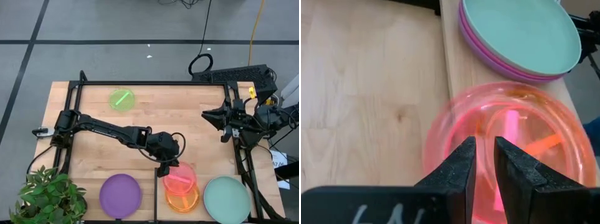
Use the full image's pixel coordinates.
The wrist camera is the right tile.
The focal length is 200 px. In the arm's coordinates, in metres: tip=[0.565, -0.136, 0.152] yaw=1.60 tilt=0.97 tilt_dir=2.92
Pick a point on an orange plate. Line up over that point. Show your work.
Orange plate: at (547, 143)
Spot straight below the gripper: (433, 198)
Gap right in the picture ≈ 0.124 m
Gap up in the picture ≈ 0.060 m
Picture right, in the arm's axes = (cos(yaw), sin(yaw)) = (cos(1.60), sin(1.60)) = (-0.029, 1.000)
Picture up, in the arm's axes = (-sin(yaw), cos(yaw)) = (-1.000, -0.029)
Move = gap right * picture right + gap up * picture up = 0.124 * (-0.029, 1.000) + 0.060 * (-1.000, -0.029) = (-0.064, 0.122) m
New position = tip + move = (0.565, -0.136) + (-0.064, 0.122) = (0.501, -0.014) m
Distance to move = sqrt((-0.064)^2 + 0.122^2) = 0.138 m
Lined up already (within 0.02 m)? 0.138 >= 0.02, so no
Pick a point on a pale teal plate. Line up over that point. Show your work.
Pale teal plate: at (516, 31)
Spot straight below the gripper: (433, 198)
Gap right in the picture ≈ 0.086 m
Gap up in the picture ≈ 0.222 m
Picture right, in the arm's axes = (cos(yaw), sin(yaw)) = (cos(1.60), sin(1.60)) = (-0.029, 1.000)
Picture up, in the arm's axes = (-sin(yaw), cos(yaw)) = (-1.000, -0.029)
Move = gap right * picture right + gap up * picture up = 0.086 * (-0.029, 1.000) + 0.222 * (-1.000, -0.029) = (-0.224, 0.080) m
New position = tip + move = (0.565, -0.136) + (-0.224, 0.080) = (0.341, -0.056) m
Distance to move = sqrt((-0.224)^2 + 0.080^2) = 0.238 m
Lined up already (within 0.02 m)? 0.238 >= 0.02, so no
